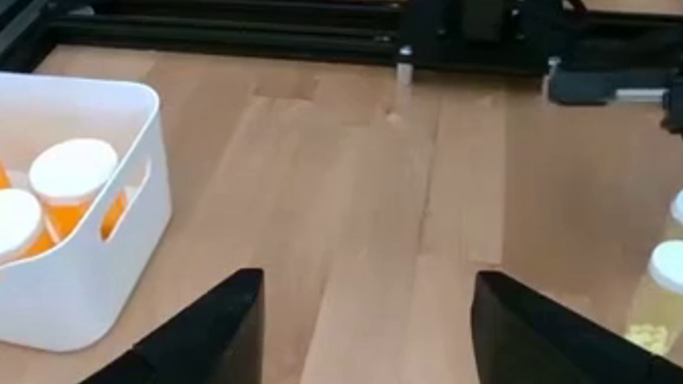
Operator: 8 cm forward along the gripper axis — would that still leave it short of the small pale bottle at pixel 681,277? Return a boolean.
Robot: true
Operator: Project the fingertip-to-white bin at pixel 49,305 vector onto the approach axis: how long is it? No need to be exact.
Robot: roughly 18 cm
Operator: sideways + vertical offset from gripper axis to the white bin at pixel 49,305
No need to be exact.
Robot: left by 13 cm / down by 10 cm
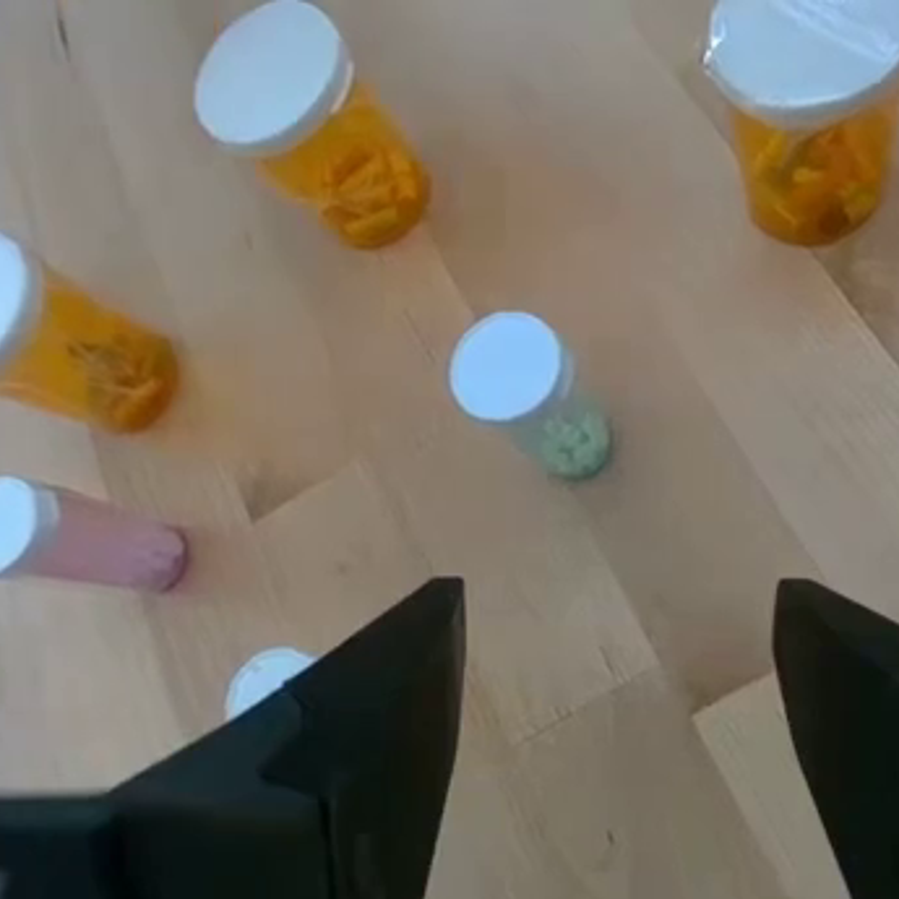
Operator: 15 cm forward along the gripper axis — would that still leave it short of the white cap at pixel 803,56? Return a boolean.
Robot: false
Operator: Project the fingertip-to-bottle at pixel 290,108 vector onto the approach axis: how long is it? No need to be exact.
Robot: roughly 14 cm
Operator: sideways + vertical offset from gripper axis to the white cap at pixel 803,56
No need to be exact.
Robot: right by 4 cm / up by 7 cm
